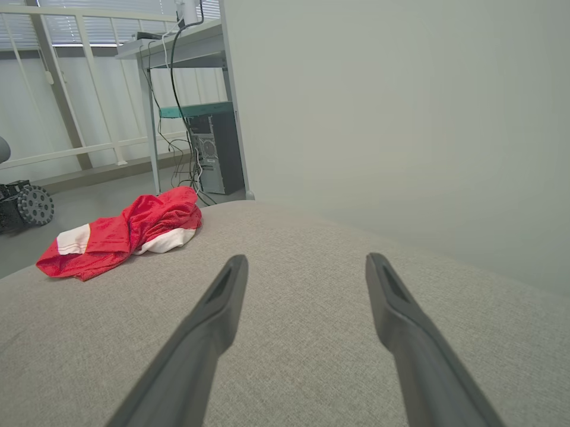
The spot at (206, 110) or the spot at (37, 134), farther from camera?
The spot at (37, 134).

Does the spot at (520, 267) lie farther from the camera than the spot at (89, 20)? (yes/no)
No.

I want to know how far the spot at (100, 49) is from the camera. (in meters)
Roughly 1.94 m.

